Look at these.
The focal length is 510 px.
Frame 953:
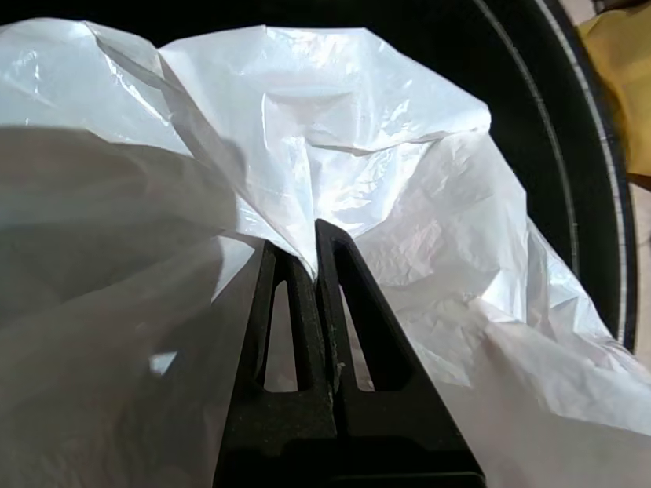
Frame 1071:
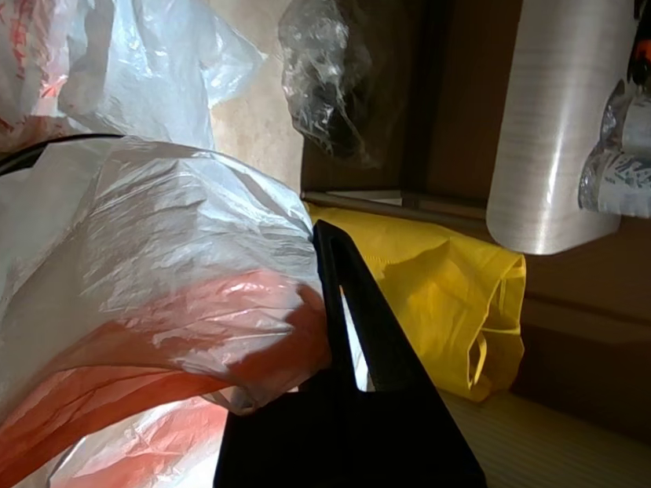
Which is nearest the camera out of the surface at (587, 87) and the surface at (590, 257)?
The surface at (587, 87)
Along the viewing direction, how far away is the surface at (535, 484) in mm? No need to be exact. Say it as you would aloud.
Six hundred eighty-three millimetres
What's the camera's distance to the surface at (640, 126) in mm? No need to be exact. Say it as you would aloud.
Six hundred forty-four millimetres
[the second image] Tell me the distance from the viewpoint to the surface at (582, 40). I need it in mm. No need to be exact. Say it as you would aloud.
Five hundred eighty-eight millimetres
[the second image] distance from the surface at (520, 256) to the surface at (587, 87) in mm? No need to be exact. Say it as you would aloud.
Two hundred millimetres
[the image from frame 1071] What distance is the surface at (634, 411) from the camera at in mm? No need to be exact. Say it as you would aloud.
Nine hundred thirty-nine millimetres
